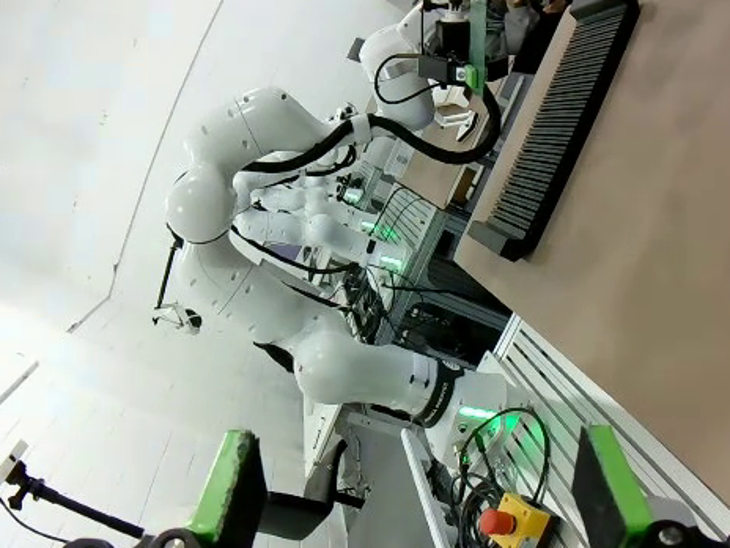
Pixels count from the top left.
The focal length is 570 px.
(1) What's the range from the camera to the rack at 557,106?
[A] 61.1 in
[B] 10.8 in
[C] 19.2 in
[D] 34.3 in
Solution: [D] 34.3 in
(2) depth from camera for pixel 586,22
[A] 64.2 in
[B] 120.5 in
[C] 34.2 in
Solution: [C] 34.2 in
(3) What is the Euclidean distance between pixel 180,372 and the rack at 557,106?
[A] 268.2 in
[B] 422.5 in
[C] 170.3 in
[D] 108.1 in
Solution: [C] 170.3 in
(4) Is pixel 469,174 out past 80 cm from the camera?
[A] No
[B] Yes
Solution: [B] Yes
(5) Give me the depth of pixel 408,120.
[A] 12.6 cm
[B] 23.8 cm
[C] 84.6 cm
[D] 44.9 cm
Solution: [C] 84.6 cm
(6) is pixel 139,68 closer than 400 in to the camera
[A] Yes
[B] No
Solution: [A] Yes
